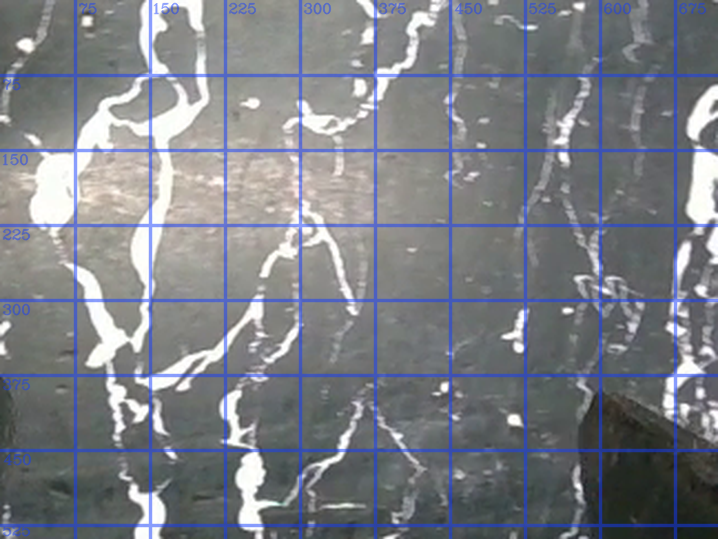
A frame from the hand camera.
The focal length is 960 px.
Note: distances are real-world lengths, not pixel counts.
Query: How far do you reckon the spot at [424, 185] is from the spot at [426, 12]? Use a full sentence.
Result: The segment joining the spot at [424, 185] and the spot at [426, 12] has a length of 51 millimeters.
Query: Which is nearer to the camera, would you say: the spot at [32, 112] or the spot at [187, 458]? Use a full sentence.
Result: Looking at the spot at [32, 112] and the spot at [187, 458], the camera sits closer to the spot at [32, 112].
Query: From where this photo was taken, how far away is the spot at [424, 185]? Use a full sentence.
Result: The distance between the lens and the spot at [424, 185] is 291 millimeters.
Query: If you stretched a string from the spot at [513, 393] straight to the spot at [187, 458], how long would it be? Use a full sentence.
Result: The direct distance between the spot at [513, 393] and the spot at [187, 458] works out to 115 millimeters.
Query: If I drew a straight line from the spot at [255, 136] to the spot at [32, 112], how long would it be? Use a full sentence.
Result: A string stretched from the spot at [255, 136] to the spot at [32, 112] would measure 60 millimeters.
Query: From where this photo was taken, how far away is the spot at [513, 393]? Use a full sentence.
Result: The spot at [513, 393] appears at a camera distance of 335 millimeters.
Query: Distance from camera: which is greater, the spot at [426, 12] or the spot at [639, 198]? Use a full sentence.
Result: Of the pair the spot at [426, 12] and the spot at [639, 198], the one farther out is the spot at [639, 198].
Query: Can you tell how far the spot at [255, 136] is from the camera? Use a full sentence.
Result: The spot at [255, 136] appears at a camera distance of 264 millimeters.
